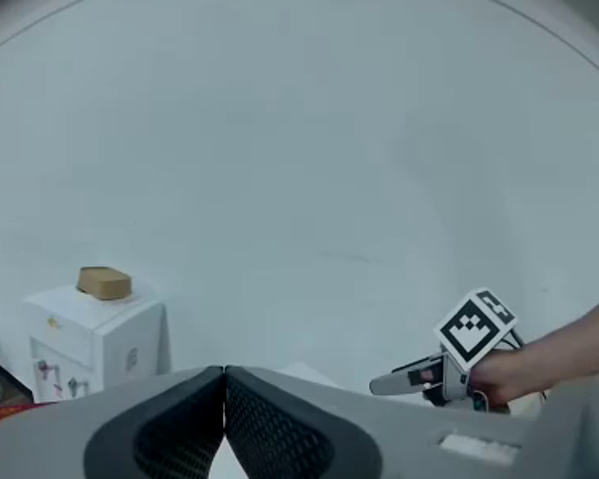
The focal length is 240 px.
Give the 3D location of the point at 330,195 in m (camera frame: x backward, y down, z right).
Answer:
(-0.676, -0.120, 0.085)

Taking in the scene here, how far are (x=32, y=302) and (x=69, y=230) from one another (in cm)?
39.5

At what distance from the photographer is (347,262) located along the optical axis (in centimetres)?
68.6

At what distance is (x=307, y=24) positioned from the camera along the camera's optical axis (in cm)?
65.4

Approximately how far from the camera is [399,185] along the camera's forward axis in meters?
0.69

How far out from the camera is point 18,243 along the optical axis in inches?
24.47

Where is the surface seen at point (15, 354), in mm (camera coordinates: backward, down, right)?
(-637, 632, -1430)

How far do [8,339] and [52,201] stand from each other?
887 millimetres

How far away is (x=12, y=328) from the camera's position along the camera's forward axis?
0.63 meters

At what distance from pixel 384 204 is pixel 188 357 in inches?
29.55

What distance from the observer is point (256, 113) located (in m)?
0.66

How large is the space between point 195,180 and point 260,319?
0.45m

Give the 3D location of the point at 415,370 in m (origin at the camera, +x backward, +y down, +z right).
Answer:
(-0.291, 0.162, 0.154)

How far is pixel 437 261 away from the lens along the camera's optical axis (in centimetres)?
70.0

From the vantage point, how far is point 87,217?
640mm

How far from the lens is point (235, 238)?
2.193 ft

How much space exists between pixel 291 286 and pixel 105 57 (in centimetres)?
110.8

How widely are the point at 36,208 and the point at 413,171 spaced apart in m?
1.39
